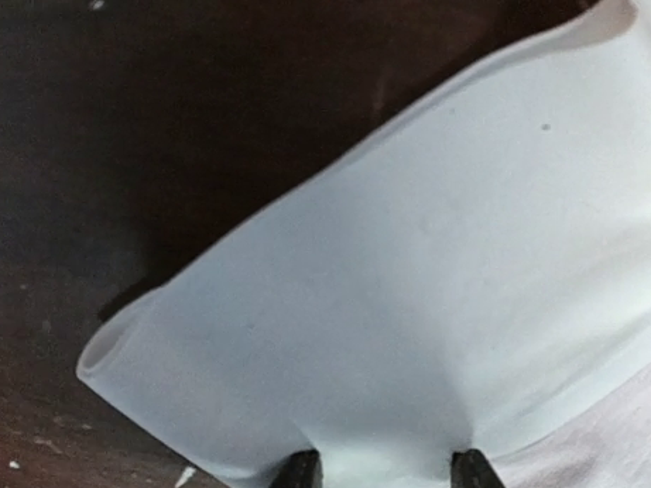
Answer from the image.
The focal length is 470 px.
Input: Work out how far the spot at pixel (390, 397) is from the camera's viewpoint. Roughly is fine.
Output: 9 cm
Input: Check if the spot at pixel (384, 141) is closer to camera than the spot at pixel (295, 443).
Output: yep
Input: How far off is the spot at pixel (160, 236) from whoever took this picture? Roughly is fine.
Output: 7 cm
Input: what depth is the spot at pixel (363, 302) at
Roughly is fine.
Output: 8 cm
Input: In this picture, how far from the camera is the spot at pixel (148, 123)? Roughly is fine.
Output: 6 cm
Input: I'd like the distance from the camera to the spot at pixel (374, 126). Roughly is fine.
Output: 7 cm
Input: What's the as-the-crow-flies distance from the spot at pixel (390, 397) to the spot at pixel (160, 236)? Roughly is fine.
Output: 5 cm
